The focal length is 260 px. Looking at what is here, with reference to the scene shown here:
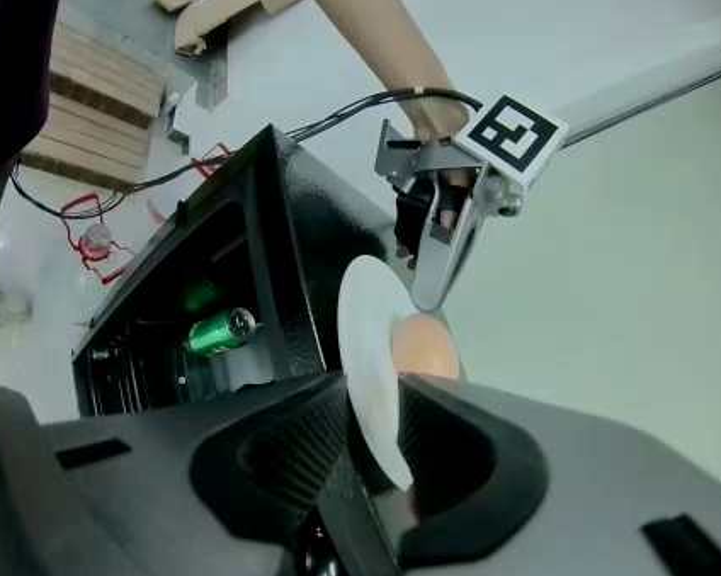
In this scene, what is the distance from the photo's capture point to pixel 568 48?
0.375 metres

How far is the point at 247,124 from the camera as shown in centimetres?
96.9

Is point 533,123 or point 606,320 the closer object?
point 533,123

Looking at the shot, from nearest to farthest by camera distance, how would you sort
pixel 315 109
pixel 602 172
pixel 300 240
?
1. pixel 300 240
2. pixel 602 172
3. pixel 315 109

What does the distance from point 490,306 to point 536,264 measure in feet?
0.577

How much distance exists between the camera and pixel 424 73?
18.9 centimetres

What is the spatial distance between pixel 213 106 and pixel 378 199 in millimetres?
1322

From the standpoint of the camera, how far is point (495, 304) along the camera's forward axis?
2.235ft

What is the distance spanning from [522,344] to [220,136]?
1556mm

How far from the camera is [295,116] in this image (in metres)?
0.824

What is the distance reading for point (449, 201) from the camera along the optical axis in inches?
7.77

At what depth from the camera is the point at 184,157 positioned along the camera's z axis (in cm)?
127.6

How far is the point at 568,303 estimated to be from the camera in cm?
59.2

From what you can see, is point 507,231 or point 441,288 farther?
point 507,231

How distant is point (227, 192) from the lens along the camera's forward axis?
158mm

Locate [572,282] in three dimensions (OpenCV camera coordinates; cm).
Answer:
(57.7, 0.6, 58.4)

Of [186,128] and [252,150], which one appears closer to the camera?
[252,150]

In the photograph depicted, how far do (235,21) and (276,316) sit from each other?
2.390 metres

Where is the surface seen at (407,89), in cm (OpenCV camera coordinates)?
(4.4, -18.8, 19.7)

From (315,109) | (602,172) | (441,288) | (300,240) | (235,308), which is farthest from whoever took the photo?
(315,109)

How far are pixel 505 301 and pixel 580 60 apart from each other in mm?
699

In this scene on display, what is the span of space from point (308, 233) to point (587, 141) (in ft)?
2.854

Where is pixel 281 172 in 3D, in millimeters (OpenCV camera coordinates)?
(-48, -68, 140)
